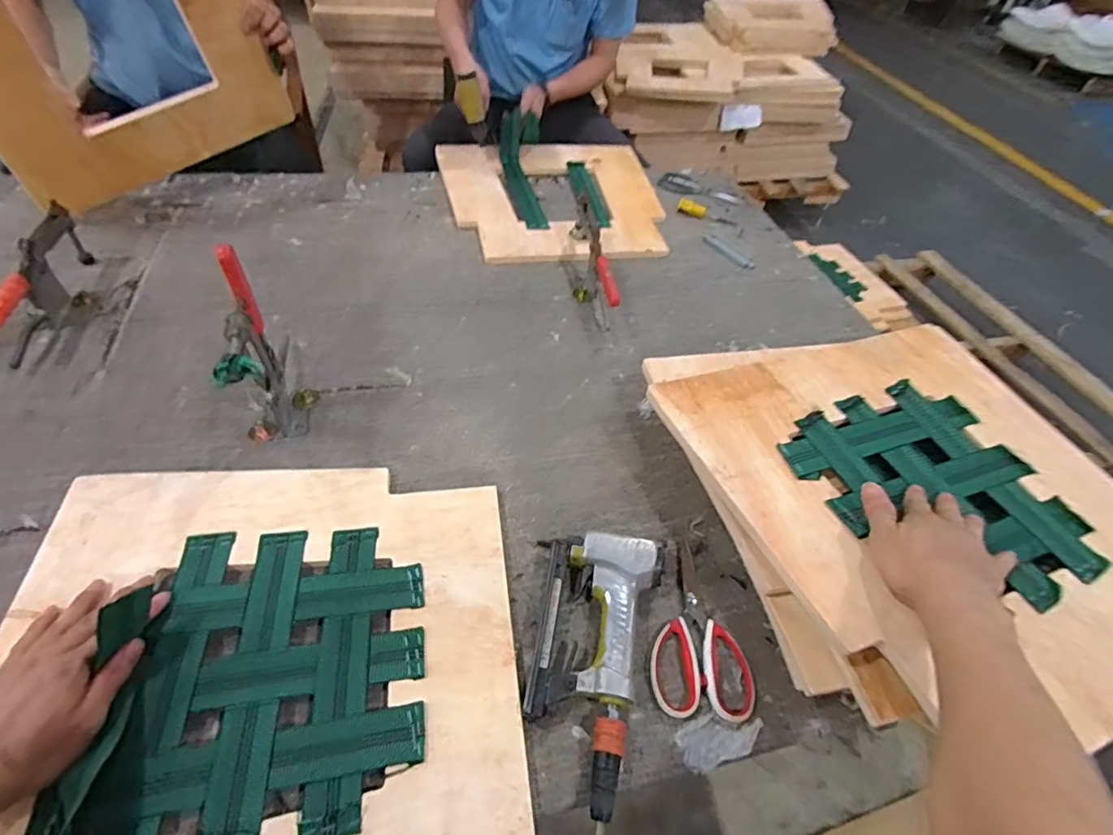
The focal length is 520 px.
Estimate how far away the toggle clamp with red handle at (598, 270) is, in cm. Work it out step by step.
Opposite edges: (575, 200), (610, 327)
True size across the line of sight ~ 23.6 cm
Size in pixels = sqrt((610 - 575)**2 + (327 - 200)**2) = 132 px
Depth = focal length * true size / size in pixels = 520 * 23.6 / 132 = 93.0 cm
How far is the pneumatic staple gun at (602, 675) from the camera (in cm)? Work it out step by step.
Opposite edges: (653, 540), (598, 834)
True size across the line of sight ~ 29.6 cm
Size in pixels = sqrt((653 - 598)**2 + (834 - 540)**2) = 299 px
Depth = focal length * true size / size in pixels = 520 * 29.6 / 299 = 51.5 cm
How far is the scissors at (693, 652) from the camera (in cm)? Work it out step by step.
Opposite edges: (675, 550), (755, 710)
True size across the line of sight ~ 19.2 cm
Size in pixels = sqrt((755 - 675)**2 + (710 - 550)**2) = 179 px
Depth = focal length * true size / size in pixels = 520 * 19.2 / 179 = 55.8 cm
